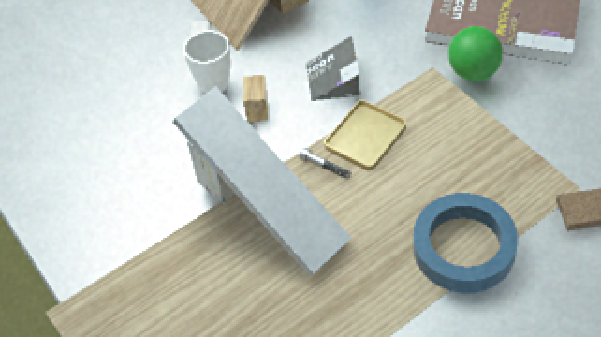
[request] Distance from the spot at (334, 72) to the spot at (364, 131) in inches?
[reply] 3.5
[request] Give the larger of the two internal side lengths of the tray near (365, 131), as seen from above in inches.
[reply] 3.1
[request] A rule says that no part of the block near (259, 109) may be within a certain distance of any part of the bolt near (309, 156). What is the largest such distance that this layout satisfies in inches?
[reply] 2.7
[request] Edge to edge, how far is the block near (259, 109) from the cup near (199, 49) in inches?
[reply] 0.9
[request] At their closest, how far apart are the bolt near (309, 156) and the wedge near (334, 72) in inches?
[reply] 3.2
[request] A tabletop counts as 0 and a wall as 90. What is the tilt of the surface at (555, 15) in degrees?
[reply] 0
